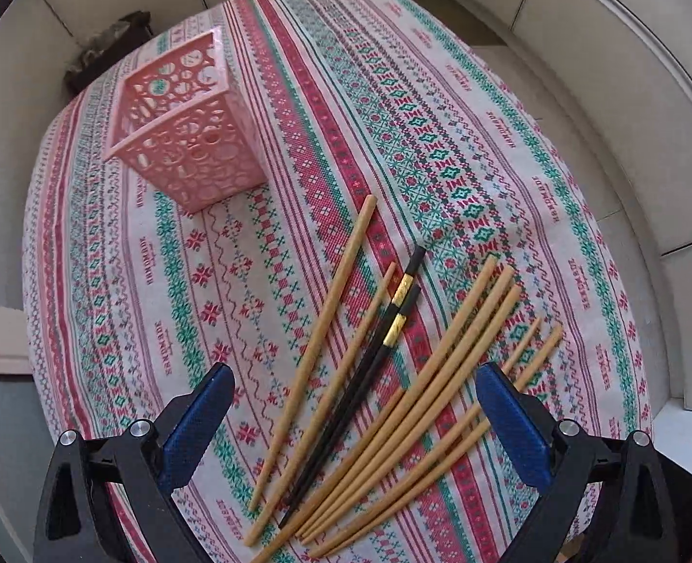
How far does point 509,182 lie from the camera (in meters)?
0.185

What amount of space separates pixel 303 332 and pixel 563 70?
33.10 inches

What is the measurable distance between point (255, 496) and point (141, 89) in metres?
0.281

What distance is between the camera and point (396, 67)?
216mm

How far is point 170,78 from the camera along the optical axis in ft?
0.444

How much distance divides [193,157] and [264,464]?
19.1 centimetres

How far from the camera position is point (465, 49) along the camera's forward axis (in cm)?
22.1

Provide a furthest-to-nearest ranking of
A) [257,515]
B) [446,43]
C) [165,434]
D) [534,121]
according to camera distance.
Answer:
1. [446,43]
2. [534,121]
3. [257,515]
4. [165,434]

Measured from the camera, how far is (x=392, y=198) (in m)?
0.190

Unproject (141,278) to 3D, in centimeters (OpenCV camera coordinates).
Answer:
(-15.8, -0.3, 19.1)

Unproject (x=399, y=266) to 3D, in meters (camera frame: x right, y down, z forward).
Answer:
(0.033, -0.009, 0.181)

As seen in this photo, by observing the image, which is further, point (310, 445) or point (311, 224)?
point (311, 224)

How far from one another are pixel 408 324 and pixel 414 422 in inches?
2.35

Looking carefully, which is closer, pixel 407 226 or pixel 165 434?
pixel 165 434

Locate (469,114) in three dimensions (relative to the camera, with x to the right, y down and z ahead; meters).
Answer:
(0.100, -0.137, 0.201)

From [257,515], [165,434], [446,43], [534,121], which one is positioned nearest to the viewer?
[165,434]

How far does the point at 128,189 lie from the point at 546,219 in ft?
1.135

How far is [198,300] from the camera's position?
7.30 inches

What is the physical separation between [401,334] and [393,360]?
0.62 inches

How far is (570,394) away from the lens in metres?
0.154

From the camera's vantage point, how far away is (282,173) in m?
0.200

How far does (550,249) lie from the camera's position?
175 millimetres

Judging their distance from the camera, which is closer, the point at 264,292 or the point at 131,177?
the point at 264,292
